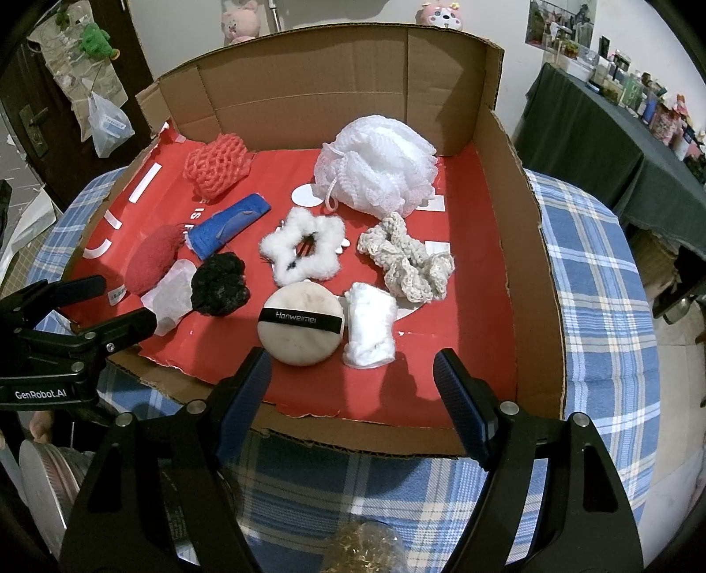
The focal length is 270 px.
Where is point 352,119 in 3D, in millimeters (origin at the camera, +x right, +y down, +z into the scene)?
(1, -160, 236)

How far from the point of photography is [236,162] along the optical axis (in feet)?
0.78

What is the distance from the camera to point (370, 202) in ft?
0.59

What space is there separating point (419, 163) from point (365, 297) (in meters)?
0.10

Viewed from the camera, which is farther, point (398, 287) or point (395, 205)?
point (395, 205)

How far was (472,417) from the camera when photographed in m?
0.07

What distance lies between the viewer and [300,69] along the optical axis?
19.4 cm

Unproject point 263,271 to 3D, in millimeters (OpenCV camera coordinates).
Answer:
(-65, -7, 195)

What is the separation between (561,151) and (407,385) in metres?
0.94

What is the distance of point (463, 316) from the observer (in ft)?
0.54

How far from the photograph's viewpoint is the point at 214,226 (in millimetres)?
197

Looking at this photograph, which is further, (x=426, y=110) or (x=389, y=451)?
(x=426, y=110)

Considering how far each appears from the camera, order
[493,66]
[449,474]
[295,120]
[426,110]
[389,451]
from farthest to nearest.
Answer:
1. [295,120]
2. [426,110]
3. [493,66]
4. [449,474]
5. [389,451]

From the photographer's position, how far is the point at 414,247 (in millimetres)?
178

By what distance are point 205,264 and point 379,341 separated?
0.407 feet

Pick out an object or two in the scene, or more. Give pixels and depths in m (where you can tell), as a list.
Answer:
- powder puff [302, 326]: 0.157 m
- cotton wad [368, 326]: 0.149 m
- crochet scrunchie [405, 260]: 0.156 m
- white star scrunchie [304, 251]: 0.194 m
- blue plaid cloth [591, 308]
- black pompom [219, 286]: 0.162 m

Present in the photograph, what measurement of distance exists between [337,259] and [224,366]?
0.10 m

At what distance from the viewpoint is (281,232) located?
0.634 ft
